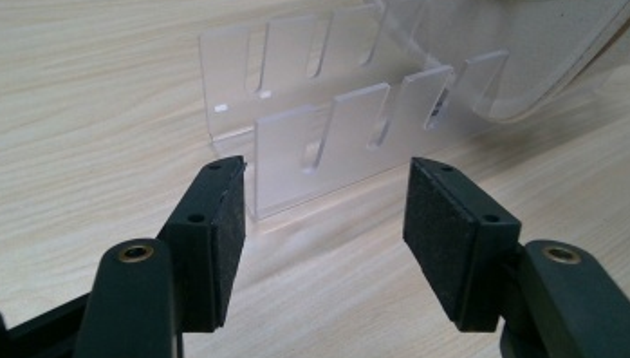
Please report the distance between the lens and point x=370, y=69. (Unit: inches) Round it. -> Around 10 in.
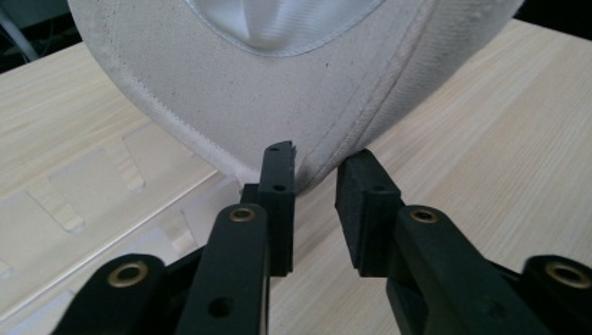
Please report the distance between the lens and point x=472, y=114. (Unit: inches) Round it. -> Around 10 in.
